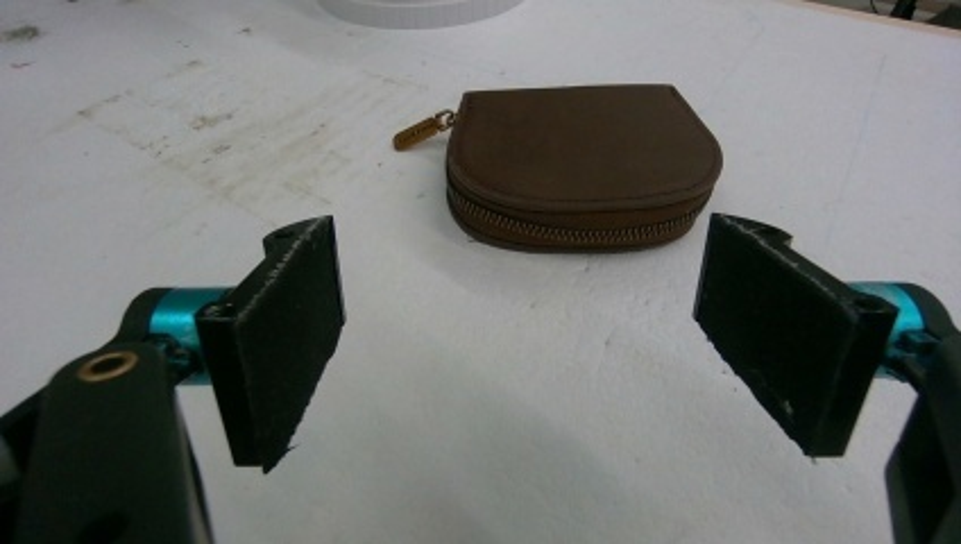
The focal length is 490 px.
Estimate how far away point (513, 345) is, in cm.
16.6
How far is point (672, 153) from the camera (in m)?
0.189
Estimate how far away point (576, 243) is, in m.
0.182
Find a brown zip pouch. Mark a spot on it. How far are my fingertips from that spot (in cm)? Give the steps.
Where the fingertips would meet: pixel (518, 300), depth ≈ 11.2 cm
Brown zip pouch: pixel (583, 166), depth ≈ 18.5 cm
Ahead = object depth - fingertip depth = 18.5 - 11.2 = 7.3 cm
Right of the fingertips ≈ 3.0 cm
Down from the fingertips ≈ -4.6 cm
Total distance = sqrt(ahead^2 + right^2 + down^2) = sqrt(7.3^2 + 3.0^2 + (-4.6)^2) = 9.1 cm
